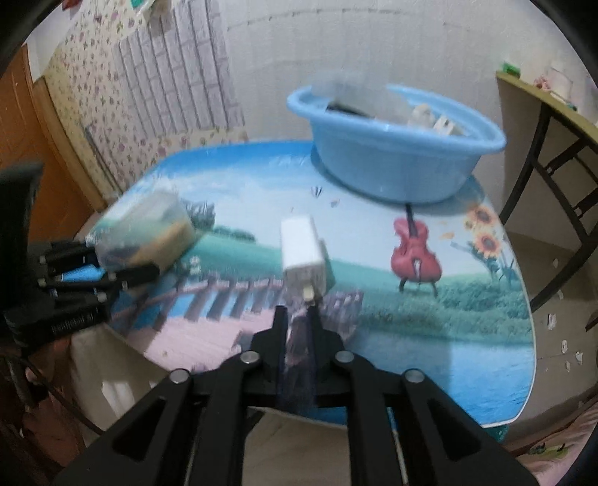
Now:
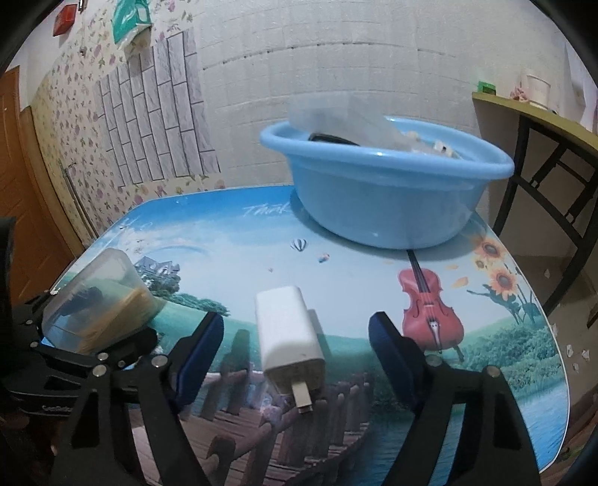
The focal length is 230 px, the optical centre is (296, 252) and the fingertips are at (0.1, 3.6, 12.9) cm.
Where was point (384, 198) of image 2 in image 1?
[387, 160]
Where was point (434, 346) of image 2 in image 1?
[414, 279]
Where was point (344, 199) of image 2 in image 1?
[353, 156]
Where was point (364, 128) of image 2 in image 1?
[374, 103]
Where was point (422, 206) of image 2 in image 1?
[420, 169]
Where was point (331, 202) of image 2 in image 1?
[342, 157]
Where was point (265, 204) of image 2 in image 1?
[288, 155]
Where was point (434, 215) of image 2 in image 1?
[430, 177]
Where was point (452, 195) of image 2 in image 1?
[447, 163]
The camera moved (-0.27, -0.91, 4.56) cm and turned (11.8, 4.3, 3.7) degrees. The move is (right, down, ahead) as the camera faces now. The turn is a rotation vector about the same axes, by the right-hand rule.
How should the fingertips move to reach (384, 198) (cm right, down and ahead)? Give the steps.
In image 1: (387, 160)
Lens distortion: too large to triangulate
Depth by eye ≈ 13.7 cm
Right of the camera ≈ 5.7 cm
Down from the camera ≈ -3.5 cm
From the fingertips = (right, down, depth) - fingertips = (5.7, -3.5, 13.7) - (0.1, 3.6, 12.9) = (5.6, -7.1, 0.8) cm
Is that point where the fingertips would close? no
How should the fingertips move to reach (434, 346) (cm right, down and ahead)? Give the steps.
In image 1: (414, 279)
Lens distortion: too large to triangulate
Depth by eye ≈ 11.2 cm
Right of the camera ≈ 8.3 cm
Down from the camera ≈ 5.7 cm
From the fingertips = (right, down, depth) - fingertips = (8.3, 5.7, 11.2) - (0.1, 3.6, 12.9) = (8.2, 2.1, -1.7) cm
Is that point where the fingertips would close? no
